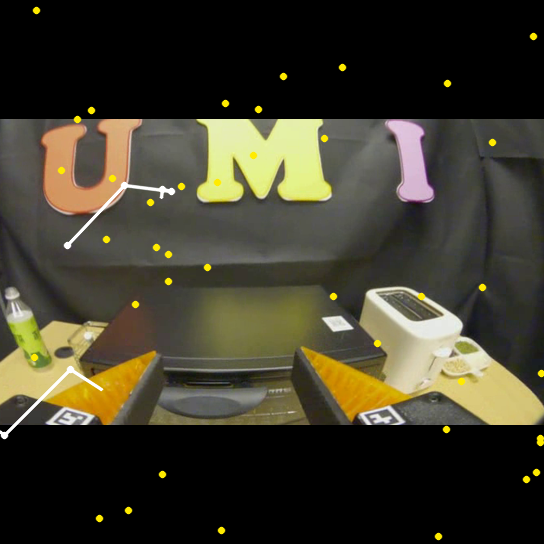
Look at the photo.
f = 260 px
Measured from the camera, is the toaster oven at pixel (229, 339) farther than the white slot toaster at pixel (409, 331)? no
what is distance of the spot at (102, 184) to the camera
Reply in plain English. 52.6 centimeters.
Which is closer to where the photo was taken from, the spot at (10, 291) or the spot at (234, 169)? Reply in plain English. The spot at (10, 291).
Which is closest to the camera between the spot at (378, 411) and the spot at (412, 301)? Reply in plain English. Pretty sure it's the spot at (378, 411).
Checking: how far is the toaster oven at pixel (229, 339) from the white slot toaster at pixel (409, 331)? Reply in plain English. Somewhere around 26.7 centimeters.
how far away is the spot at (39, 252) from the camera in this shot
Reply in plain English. 50.9 centimeters or so.
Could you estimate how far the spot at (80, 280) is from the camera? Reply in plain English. About 54.9 centimeters.
